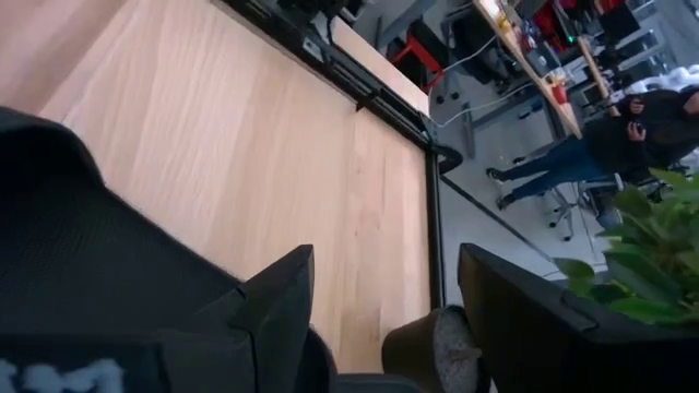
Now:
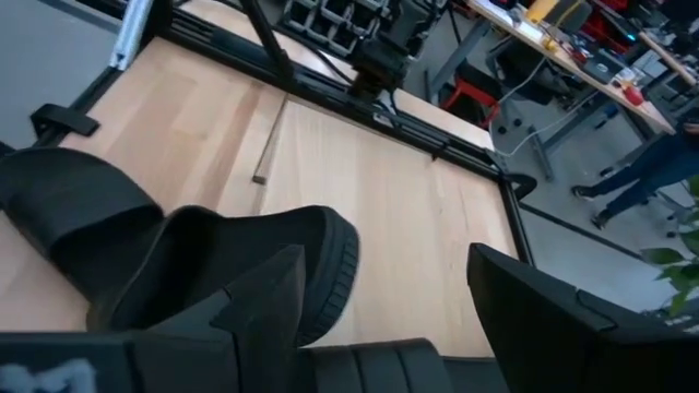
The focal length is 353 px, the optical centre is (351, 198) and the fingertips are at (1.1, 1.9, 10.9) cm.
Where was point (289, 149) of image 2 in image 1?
[146, 41]
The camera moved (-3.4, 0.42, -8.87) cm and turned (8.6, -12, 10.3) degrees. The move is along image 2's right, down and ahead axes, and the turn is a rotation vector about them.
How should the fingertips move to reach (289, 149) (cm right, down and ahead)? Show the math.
Same point in image 1: (146, 41)
Lens distortion: small
Corrected for the turn = (146, 41) rotated by (-8.6, 12, -10.3) degrees = (225, 139)
Disparity in x = 225 - 289 = -64 px
Pixels from centre = 225 - 351 = -126 px
Depth = (focal length · move right - pixels from centre · move ahead) / disparity = (353 · (-3.4) - (-126) · (-8.87)) / (-64) = (-1200.2 - 1117.62) / (-64) = -2317.82 / (-64) = 36.2 cm
Right of the camera = (x - centre x) · depth / focal length = (289 - 351) · 36.2 / 353 = -6.4 cm
Down from the camera = (y - centre y) · depth / focal length = (149 - 198) · 36.2 / 353 = -5.0 cm
Offset = (right, down, depth) - fingertips = (-6.4, -5.0, 36.2) - (1.1, 1.9, 10.9) = (-7.5, -6.9, 25.3) cm
If I closed now, would that point be between the fingertips? no
